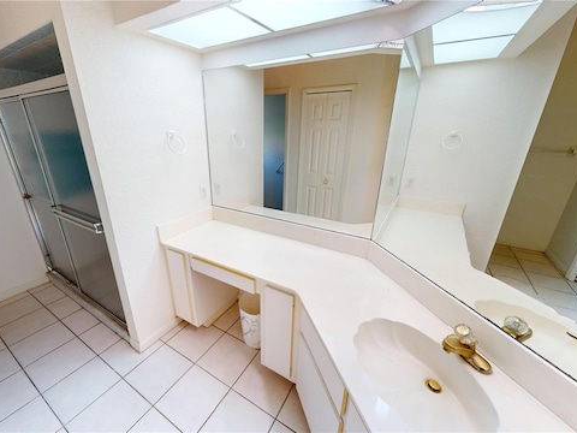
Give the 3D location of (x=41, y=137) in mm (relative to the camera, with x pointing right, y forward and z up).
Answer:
(-1782, 1512, 564)

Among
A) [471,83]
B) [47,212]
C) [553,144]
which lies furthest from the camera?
[47,212]

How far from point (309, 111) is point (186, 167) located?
94 centimetres

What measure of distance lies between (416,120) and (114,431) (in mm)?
2450

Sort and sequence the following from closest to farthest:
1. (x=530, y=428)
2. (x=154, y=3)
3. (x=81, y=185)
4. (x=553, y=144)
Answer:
(x=530, y=428) < (x=553, y=144) < (x=154, y=3) < (x=81, y=185)

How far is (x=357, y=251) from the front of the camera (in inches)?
59.4

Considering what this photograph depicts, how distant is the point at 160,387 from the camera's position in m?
1.38

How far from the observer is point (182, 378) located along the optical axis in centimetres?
145

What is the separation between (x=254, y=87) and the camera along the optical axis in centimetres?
168

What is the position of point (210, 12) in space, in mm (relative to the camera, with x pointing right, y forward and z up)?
(-378, 1080, 959)

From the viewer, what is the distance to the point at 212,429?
1204mm

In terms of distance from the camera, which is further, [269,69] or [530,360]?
[269,69]

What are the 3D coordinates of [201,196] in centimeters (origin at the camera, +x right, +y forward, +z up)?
(-73, 186, 16)

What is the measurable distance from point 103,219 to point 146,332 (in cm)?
88

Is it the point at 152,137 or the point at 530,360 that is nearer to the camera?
the point at 530,360

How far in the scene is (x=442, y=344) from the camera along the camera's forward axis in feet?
2.91

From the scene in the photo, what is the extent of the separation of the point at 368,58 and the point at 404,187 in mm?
816

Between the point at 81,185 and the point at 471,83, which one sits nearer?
the point at 471,83

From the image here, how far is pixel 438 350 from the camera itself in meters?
0.91

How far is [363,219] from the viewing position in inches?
59.7

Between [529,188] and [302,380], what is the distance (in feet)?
4.05

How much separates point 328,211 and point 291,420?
121 cm

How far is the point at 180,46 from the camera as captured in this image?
4.84 ft
